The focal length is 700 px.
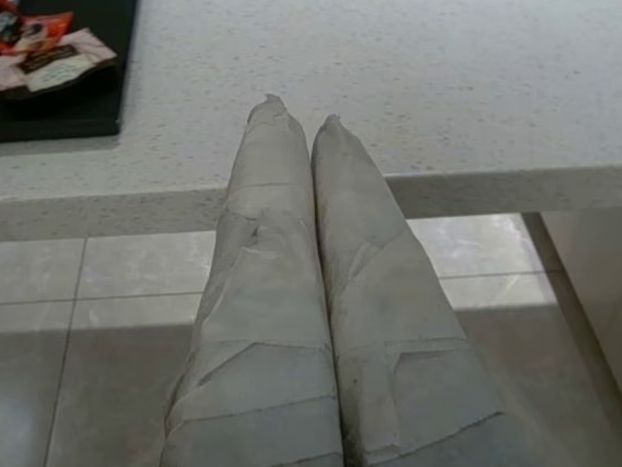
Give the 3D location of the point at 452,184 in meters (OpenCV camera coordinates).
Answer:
(0.088, -0.032, 0.455)

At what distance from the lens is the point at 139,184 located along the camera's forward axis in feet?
1.44

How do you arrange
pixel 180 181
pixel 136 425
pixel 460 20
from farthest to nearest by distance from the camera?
1. pixel 136 425
2. pixel 460 20
3. pixel 180 181

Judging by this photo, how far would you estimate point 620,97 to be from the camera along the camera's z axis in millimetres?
505

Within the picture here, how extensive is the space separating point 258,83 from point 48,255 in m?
1.14

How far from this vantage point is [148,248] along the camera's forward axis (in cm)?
152.8

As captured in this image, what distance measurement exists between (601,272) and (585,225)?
0.306 ft

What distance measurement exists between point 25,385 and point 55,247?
0.34m

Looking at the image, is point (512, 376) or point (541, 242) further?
point (541, 242)

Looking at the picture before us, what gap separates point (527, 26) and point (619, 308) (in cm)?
80.4

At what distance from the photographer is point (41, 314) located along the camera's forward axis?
1.41 m

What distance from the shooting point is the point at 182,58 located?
0.54m

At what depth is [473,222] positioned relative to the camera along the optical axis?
1594mm

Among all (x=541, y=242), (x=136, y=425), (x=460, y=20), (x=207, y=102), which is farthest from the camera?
(x=541, y=242)

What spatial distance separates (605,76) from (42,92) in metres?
0.40

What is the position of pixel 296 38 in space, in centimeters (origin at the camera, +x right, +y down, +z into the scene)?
(-1.2, -15.4, 55.3)

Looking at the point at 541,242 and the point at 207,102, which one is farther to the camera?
the point at 541,242

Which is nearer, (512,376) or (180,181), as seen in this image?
(180,181)

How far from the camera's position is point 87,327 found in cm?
138.9

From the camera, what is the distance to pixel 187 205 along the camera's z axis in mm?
442

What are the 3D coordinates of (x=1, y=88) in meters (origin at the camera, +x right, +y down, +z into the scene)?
(-0.219, -0.103, 0.479)

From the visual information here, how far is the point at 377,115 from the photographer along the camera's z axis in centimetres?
48.7

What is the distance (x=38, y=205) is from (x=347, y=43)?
26.5cm
